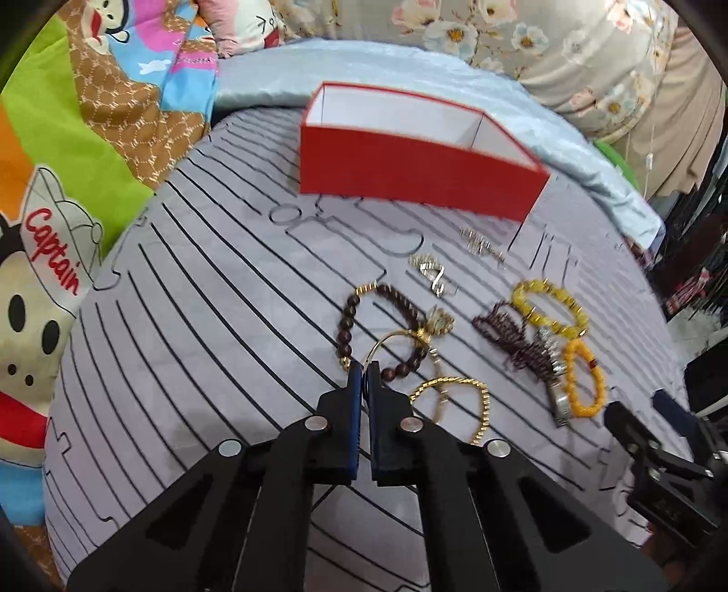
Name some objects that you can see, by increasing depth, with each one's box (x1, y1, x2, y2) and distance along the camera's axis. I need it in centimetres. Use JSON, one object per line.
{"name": "silver hair clip", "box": [535, 328, 573, 428], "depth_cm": 14.2}
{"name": "dark brown beaded necklace", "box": [472, 301, 554, 382], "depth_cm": 17.6}
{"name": "red box", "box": [300, 82, 550, 221], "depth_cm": 19.0}
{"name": "silver hair clip", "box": [409, 254, 458, 298], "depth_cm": 20.1}
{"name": "silver hair clip", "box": [460, 227, 505, 264], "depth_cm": 22.7}

